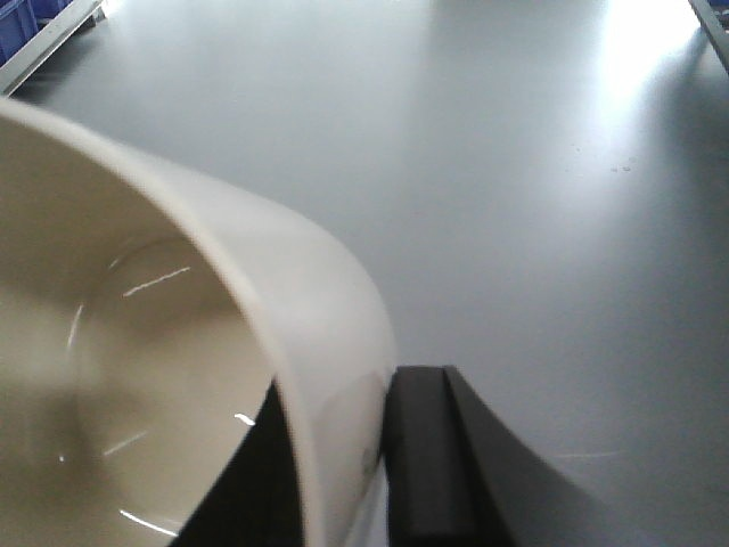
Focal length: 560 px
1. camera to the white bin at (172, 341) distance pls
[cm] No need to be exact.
16 cm
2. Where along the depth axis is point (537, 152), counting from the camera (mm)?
1743 mm
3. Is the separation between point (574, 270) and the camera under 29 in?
no
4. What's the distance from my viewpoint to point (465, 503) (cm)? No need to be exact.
8 cm
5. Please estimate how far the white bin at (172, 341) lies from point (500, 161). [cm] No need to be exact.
166 cm
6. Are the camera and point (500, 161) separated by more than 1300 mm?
yes
